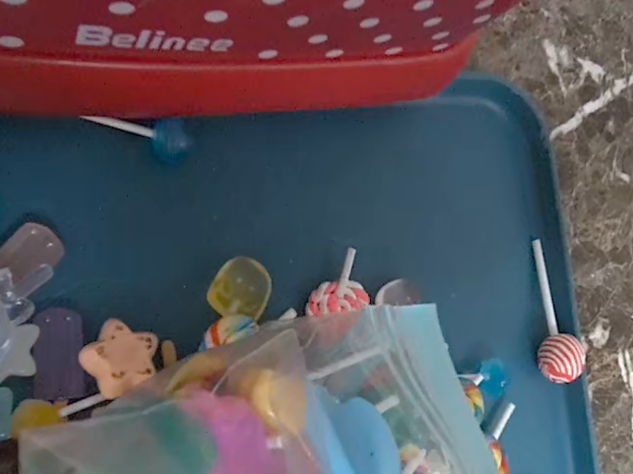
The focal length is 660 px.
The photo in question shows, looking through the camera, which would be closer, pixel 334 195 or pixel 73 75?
pixel 73 75

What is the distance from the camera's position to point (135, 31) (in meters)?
0.19

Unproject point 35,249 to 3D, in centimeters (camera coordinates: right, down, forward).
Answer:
(-8.6, 0.5, 21.6)

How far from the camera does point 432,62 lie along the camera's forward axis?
25.6 cm

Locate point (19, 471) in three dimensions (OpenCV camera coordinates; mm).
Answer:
(-76, 58, 173)

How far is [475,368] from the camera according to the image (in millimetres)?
284

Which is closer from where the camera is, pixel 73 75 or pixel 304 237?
pixel 73 75

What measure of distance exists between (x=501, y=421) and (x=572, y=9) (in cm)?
20.4

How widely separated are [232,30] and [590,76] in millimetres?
225

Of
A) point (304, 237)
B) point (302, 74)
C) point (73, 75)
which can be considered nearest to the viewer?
point (73, 75)

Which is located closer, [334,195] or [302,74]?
[302,74]

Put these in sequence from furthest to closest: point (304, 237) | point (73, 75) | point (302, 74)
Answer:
point (304, 237) → point (302, 74) → point (73, 75)

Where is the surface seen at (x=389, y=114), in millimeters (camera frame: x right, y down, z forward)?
(32, -46, 284)

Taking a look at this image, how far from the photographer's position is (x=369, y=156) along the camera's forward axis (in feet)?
0.91

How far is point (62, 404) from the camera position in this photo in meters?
0.21

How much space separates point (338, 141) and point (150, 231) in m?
0.08

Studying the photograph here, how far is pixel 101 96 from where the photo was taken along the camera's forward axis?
217 millimetres

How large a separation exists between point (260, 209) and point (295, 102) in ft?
0.13

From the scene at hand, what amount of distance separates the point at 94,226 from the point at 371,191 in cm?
10.7

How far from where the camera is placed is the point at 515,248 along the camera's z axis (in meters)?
0.30

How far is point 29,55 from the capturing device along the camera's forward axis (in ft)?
0.64

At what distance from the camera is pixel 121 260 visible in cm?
23.0

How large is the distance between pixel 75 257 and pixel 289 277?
0.07m
